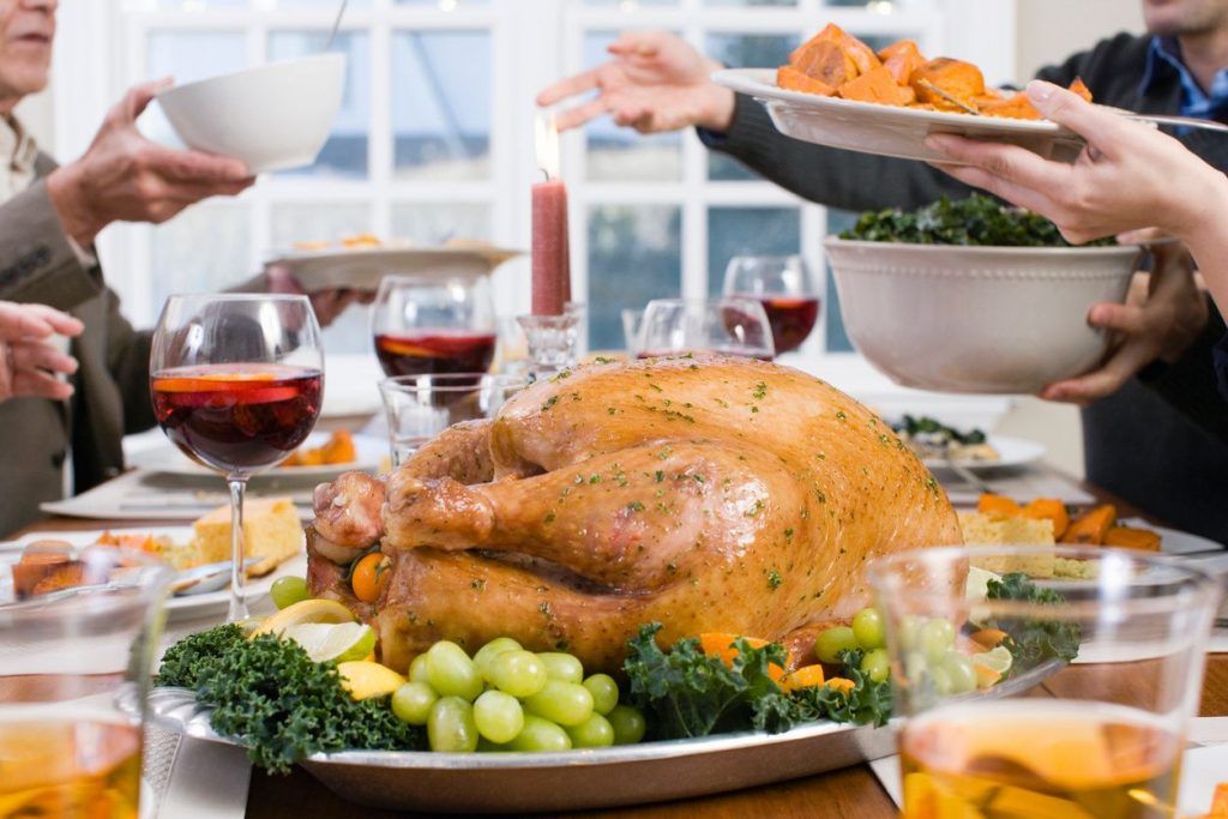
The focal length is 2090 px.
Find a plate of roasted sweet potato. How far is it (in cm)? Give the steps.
Position in the image: (892, 101)
Endpoints: (712, 74), (1081, 142)
Size in pixels = √((1081 - 712)² + (142 - 74)²) = 375 px
True size ≈ 26.3 cm
Depth = focal length × true size / size in pixels = 2090 × 26.3 / 375 = 146.6 cm
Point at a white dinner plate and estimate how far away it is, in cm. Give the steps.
Position in the image: (889, 120)
Endpoints: (712, 80), (1081, 150)
Size in pixels = √((1081 - 712)² + (150 - 80)²) = 376 px
True size ≈ 26.1 cm
Depth = focal length × true size / size in pixels = 2090 × 26.1 / 376 = 145.1 cm
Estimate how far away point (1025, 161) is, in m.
1.50
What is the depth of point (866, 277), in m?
1.64
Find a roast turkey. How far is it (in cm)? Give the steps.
Position in the image: (632, 512)
Endpoints: (313, 552), (932, 477)
Size in pixels = √((932 - 313)² + (552 - 477)²) = 624 px
True size ≈ 35.5 cm
Depth = focal length × true size / size in pixels = 2090 × 35.5 / 624 = 118.9 cm
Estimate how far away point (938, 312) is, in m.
1.60
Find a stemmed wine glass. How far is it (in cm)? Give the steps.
Position in the image: (236, 390)
Endpoints: (234, 620), (236, 294)
Size in pixels = √((236 - 234)² + (620 - 294)²) = 326 px
True size ≈ 21.9 cm
Depth = focal length × true size / size in pixels = 2090 × 21.9 / 326 = 140.4 cm
